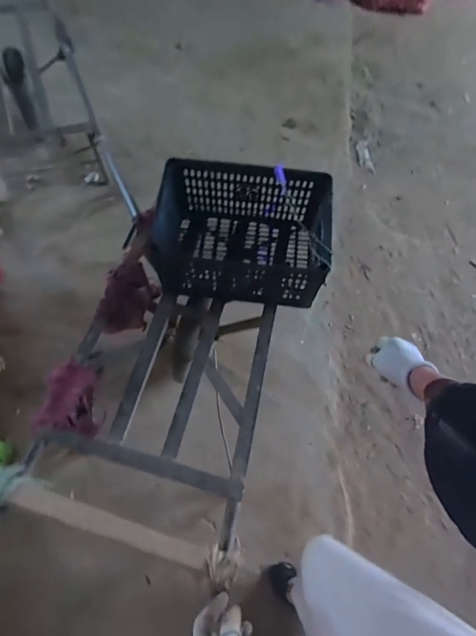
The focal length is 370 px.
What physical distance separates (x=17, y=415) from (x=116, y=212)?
964 millimetres

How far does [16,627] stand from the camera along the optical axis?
3.635 feet

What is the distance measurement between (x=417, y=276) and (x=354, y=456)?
94.1 centimetres

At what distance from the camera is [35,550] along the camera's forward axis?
45.90 inches

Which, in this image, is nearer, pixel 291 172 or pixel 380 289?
pixel 291 172

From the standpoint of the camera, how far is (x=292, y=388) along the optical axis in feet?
4.51

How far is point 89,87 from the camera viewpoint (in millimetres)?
2012

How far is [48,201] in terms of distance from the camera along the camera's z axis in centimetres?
166.8

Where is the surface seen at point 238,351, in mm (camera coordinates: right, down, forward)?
(1, 121, 1352)

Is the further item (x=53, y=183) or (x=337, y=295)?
(x=53, y=183)

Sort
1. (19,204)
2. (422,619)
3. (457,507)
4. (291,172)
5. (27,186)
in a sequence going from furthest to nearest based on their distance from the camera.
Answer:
1. (27,186)
2. (19,204)
3. (291,172)
4. (422,619)
5. (457,507)

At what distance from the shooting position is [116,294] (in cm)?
106.9

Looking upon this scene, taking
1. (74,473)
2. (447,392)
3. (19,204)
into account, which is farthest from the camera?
(19,204)

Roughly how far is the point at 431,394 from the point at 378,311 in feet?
4.18

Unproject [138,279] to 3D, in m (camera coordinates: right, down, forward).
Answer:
(-0.303, -0.116, 1.128)

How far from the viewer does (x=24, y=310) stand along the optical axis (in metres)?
1.49

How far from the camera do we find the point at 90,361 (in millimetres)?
1021

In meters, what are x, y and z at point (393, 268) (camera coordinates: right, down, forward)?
(0.764, -0.242, 1.810)

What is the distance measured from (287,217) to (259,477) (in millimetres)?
861

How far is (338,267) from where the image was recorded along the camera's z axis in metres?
1.74

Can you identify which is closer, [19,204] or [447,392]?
[447,392]

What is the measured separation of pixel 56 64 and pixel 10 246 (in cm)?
87.0

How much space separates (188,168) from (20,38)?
1331 mm
